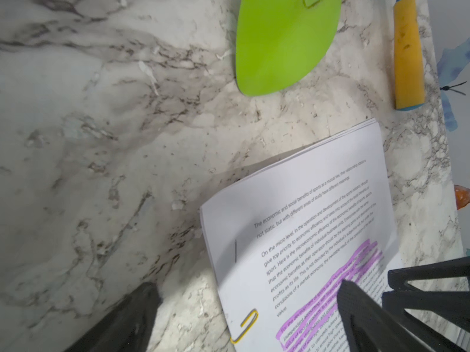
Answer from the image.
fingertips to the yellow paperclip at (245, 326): 0.1 cm right, 4.6 cm down, 1.0 cm forward
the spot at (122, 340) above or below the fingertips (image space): below
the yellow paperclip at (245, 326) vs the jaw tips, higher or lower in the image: lower
